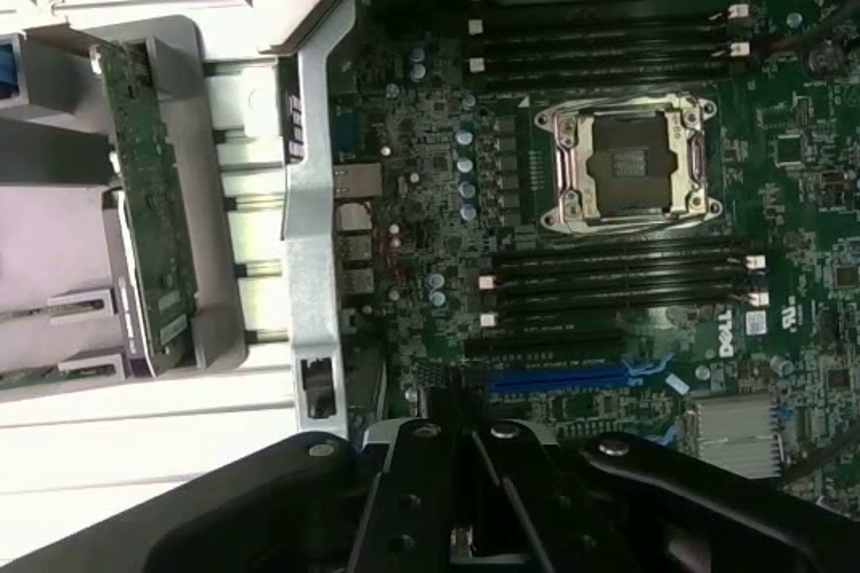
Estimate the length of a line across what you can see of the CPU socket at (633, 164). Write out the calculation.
Actual size ~ 8.4 cm
Opposite edges: (555, 169), (705, 160)
Size in the image = sqrt((705 - 555)**2 + (169 - 160)**2) = 150 px
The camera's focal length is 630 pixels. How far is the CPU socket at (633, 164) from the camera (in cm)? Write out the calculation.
Depth = focal length * actual size / size in the image = 630 * 8.4 / 150 = 35.3 cm
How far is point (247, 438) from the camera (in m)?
0.371
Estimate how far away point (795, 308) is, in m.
0.355
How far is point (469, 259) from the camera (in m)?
0.352
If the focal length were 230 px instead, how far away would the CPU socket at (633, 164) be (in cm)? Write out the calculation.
Depth = focal length * actual size / size in the image = 230 * 8.4 / 150 = 12.9 cm
